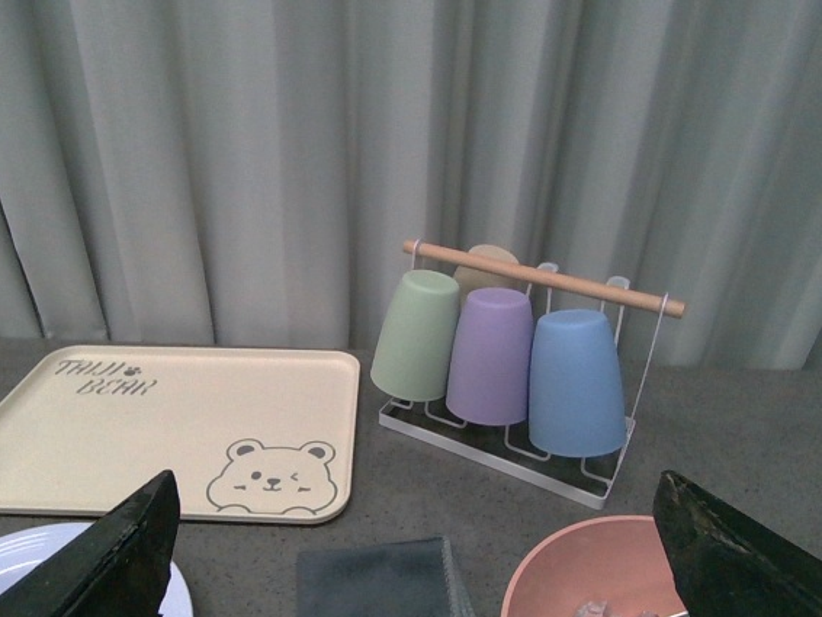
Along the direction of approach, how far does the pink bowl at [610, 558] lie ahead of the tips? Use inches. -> 7.0 inches
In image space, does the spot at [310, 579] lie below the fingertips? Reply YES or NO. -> YES
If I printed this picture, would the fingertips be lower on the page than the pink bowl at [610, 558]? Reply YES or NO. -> NO
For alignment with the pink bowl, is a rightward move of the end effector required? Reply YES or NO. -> YES
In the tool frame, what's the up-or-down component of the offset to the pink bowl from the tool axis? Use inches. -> 8.9 inches down
